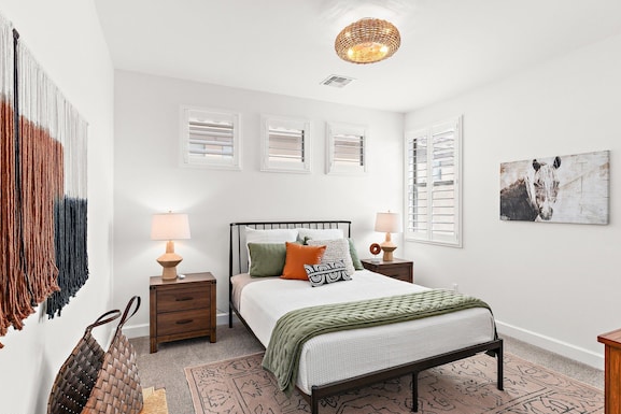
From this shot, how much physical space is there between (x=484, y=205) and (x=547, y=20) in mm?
1970

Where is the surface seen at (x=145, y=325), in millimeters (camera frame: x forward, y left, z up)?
(3661, 1794, -1289)

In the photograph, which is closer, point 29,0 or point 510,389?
point 29,0

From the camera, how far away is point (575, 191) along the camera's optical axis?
3.17 metres

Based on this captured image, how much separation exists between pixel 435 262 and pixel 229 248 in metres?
2.75

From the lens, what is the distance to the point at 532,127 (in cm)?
355

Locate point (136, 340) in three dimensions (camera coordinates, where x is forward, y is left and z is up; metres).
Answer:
(3.52, 1.83, -1.40)

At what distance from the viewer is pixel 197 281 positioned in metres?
3.42

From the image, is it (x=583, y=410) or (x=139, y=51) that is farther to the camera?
(x=139, y=51)

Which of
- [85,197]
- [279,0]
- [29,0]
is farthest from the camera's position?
[279,0]

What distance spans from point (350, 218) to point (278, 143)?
4.82 ft

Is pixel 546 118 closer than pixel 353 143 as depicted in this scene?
Yes

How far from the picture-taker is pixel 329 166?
4.68 meters

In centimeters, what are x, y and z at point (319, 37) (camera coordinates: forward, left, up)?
(293, -7, 144)

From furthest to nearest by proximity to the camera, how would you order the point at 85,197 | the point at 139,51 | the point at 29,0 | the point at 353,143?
the point at 353,143
the point at 139,51
the point at 85,197
the point at 29,0

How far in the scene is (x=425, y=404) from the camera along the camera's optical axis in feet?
7.87

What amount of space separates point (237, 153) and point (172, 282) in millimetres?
1663

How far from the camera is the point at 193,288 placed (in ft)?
11.2

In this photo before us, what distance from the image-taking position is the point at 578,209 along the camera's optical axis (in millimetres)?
3140

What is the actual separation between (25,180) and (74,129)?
2.94 ft

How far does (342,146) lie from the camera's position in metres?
4.83

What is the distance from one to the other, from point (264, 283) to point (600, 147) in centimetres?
323

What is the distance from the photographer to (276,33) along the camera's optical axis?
2.88m
